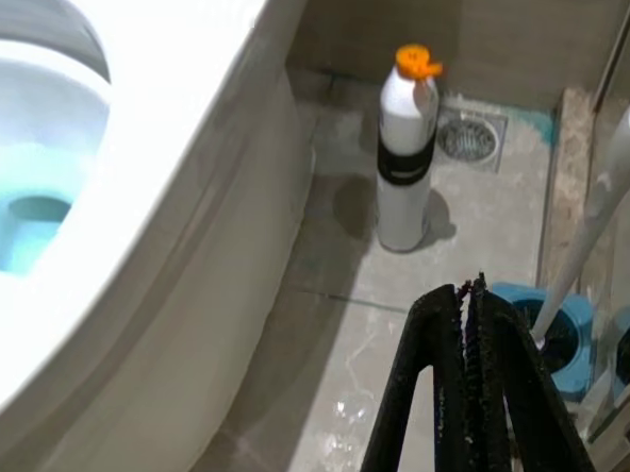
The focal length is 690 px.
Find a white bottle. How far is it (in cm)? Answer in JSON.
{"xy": [407, 90], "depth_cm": 64.4}
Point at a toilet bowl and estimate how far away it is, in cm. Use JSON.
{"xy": [10, 141], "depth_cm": 56.2}
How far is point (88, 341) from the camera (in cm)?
36.2
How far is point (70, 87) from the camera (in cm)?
51.7
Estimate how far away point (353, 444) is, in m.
0.732
